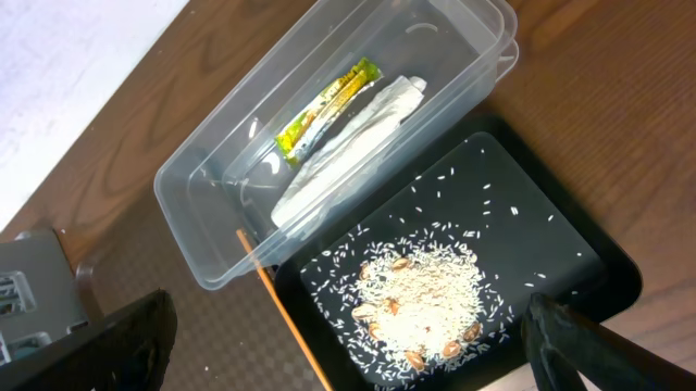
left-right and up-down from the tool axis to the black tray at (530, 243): right: 16.1 centimeters and down: 9.7 centimeters
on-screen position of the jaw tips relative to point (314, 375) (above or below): above
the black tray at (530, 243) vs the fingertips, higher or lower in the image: higher
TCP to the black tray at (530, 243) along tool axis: 19.2 centimeters
